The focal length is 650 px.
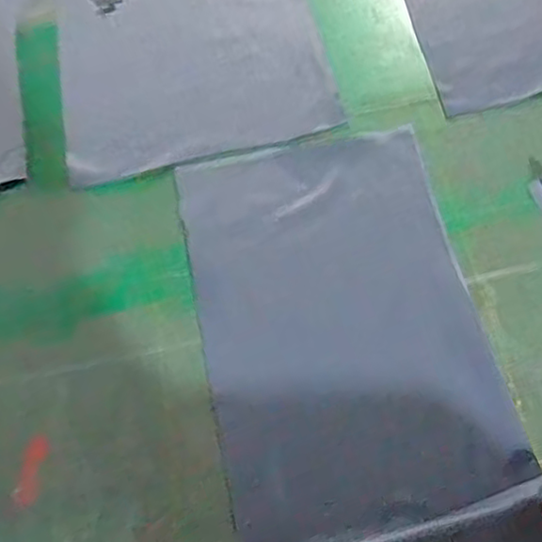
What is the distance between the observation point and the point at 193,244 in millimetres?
782

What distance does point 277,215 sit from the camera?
2.627 ft

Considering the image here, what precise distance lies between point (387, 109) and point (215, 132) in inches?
8.49

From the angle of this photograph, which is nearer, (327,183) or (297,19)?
(327,183)

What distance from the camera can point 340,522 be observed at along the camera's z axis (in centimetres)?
59.2

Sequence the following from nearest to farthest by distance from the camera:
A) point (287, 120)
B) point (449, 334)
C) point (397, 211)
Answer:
point (449, 334) < point (397, 211) < point (287, 120)

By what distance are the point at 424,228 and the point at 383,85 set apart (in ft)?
0.73

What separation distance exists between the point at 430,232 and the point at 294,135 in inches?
8.71

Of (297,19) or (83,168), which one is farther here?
(297,19)

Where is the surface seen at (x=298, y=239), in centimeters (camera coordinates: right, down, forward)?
(3.6, -3.3, 78.2)

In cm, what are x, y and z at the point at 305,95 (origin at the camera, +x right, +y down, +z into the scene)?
(5.1, -22.0, 89.5)

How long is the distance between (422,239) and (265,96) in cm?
29.2

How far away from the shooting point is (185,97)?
90.8 centimetres

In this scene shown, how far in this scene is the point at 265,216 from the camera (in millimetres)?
801

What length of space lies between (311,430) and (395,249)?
0.786 feet

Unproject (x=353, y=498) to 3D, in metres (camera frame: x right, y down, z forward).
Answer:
(0.080, 0.221, 0.604)

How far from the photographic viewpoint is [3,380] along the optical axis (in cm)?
71.5

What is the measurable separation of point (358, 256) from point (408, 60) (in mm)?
298

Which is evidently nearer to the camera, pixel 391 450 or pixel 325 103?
pixel 391 450

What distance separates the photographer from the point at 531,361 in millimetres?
646

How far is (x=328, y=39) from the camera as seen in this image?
0.94 meters

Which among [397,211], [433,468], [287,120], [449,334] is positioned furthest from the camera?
[287,120]

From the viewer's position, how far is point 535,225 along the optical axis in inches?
28.94
